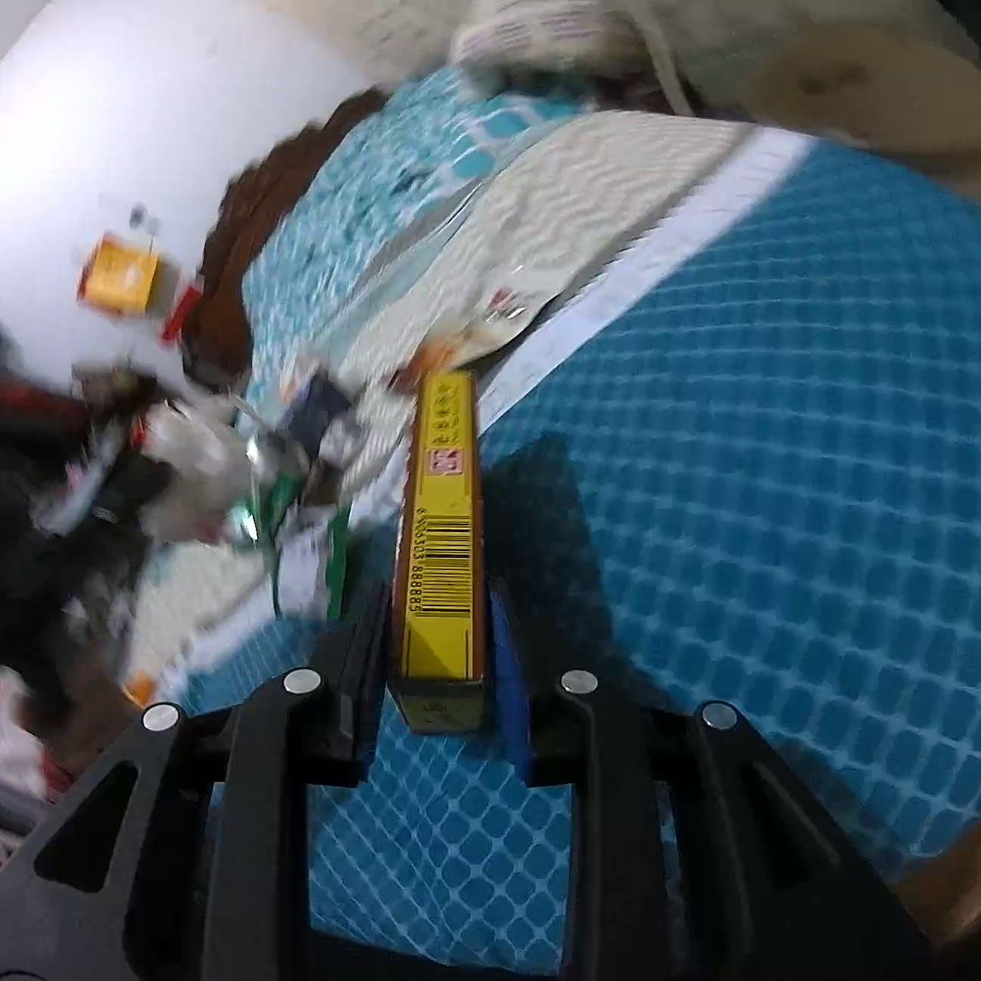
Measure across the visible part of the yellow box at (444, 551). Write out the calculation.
Physical span ≈ 2.2 cm
Opposite edges: (399, 553), (482, 550)
Span in pixels = √((482 − 399)² + (553 − 550)²) = 83 px
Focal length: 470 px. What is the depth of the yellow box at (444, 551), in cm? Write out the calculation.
Depth = focal length × physical span ÷ span in pixels = 470 × 2.2 ÷ 83 = 12.5 cm
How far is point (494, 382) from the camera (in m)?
0.249
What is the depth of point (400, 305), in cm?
47.8
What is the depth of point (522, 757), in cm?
6.8
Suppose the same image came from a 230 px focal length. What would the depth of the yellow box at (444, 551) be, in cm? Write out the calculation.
Depth = focal length × physical span ÷ span in pixels = 230 × 2.2 ÷ 83 = 6.1 cm
